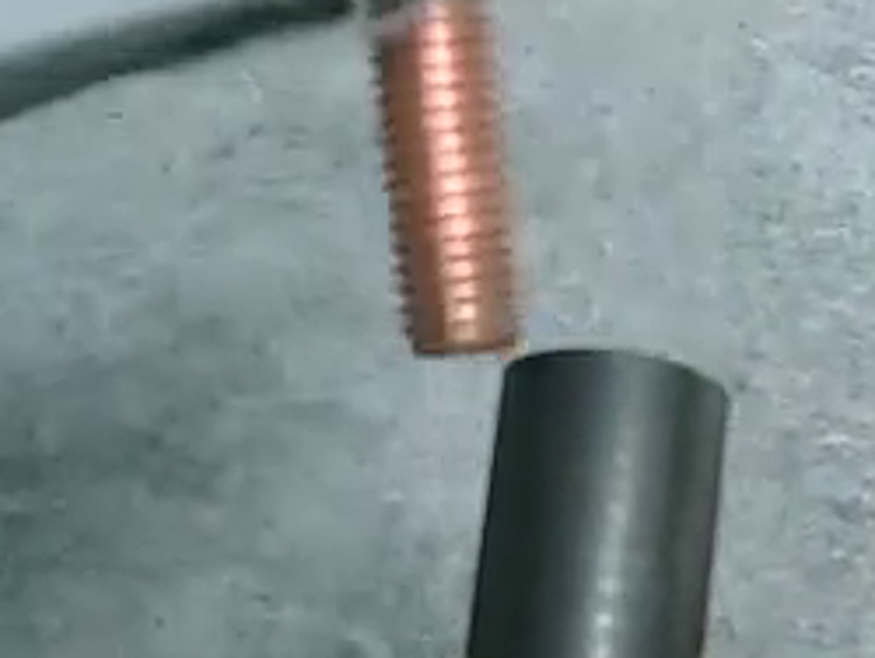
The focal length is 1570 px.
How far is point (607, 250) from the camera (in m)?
0.350
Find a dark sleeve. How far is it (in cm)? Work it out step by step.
Position in the image: (596, 575)
Opposite edges: (477, 575), (707, 599)
Span in the image = sqrt((707 - 477)**2 + (599 - 575)**2) = 231 px
Physical span ~ 2.0 cm
Depth = focal length * physical span / span in the image = 1570 * 2.0 / 231 = 13.6 cm
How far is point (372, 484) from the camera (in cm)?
28.4
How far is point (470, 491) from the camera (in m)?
0.285
